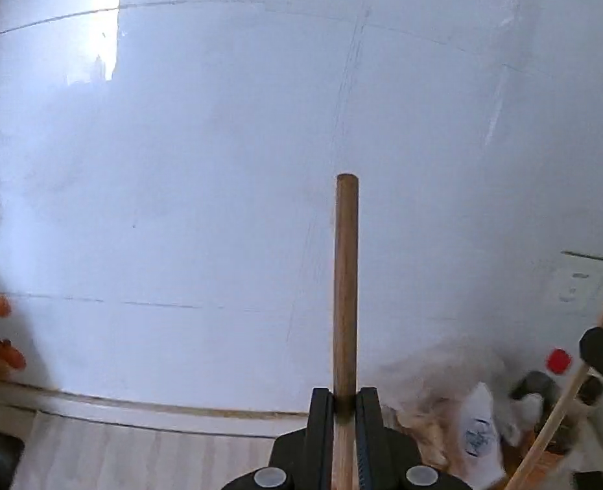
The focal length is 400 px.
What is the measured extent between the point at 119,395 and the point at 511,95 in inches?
22.57

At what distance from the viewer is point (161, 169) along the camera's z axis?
322 millimetres

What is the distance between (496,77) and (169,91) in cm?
26.3

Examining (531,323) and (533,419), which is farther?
(531,323)

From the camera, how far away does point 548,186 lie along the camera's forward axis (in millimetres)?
332

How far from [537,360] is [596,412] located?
278 mm

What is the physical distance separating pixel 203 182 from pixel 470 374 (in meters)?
0.38

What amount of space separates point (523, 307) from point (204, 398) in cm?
41.7

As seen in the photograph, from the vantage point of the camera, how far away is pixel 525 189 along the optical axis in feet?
1.10

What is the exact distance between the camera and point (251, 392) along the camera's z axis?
47.5 cm

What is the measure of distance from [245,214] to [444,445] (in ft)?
1.08

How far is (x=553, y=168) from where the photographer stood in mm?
322

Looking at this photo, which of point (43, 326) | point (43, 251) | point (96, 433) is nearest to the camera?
point (43, 251)

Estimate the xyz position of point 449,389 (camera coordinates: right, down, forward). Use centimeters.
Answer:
(17.4, 17.0, 42.6)

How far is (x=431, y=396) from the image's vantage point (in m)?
0.42

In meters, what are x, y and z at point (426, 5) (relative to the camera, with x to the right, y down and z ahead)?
(0.088, -0.186, 0.253)

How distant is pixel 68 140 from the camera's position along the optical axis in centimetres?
30.0

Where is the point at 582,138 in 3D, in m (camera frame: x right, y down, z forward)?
(0.264, -0.112, 0.303)

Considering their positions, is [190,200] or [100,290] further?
[100,290]

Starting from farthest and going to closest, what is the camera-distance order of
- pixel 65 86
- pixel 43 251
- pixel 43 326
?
1. pixel 43 326
2. pixel 43 251
3. pixel 65 86

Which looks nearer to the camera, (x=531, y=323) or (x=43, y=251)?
(x=43, y=251)

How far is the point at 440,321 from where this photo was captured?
420 millimetres

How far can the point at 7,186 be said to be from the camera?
1.032 ft
